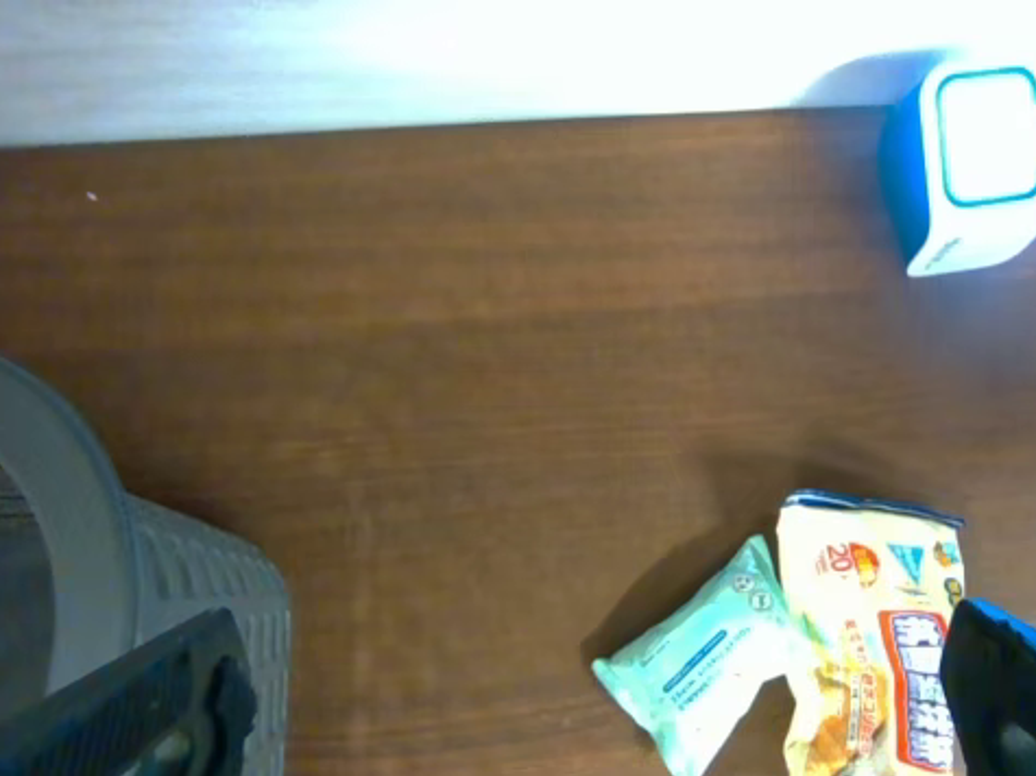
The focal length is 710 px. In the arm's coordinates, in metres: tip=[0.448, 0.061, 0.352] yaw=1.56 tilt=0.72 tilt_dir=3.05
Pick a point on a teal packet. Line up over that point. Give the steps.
Teal packet: at (688, 674)
Spot straight below the gripper: (556, 596)
Gap right in the image: about 0.078 m
Gap up in the image: about -0.043 m
Image right, in the arm's axes = (cos(yaw), sin(yaw)) = (cos(1.56), sin(1.56)) = (0.011, 1.000)
Image up, in the arm's axes = (-sin(yaw), cos(yaw)) = (-1.000, 0.011)
Move = gap right * image right + gap up * image up = 0.078 * (0.011, 1.000) + (-0.043) * (-1.000, 0.011) = (0.044, 0.078) m
Target = tip + move = (0.448, 0.061) + (0.044, 0.078) = (0.492, 0.139) m
Length of the move = sqrt(0.044^2 + 0.078^2) = 0.090 m
Lined up already (within 0.02 m)? 0.090 >= 0.02, so no
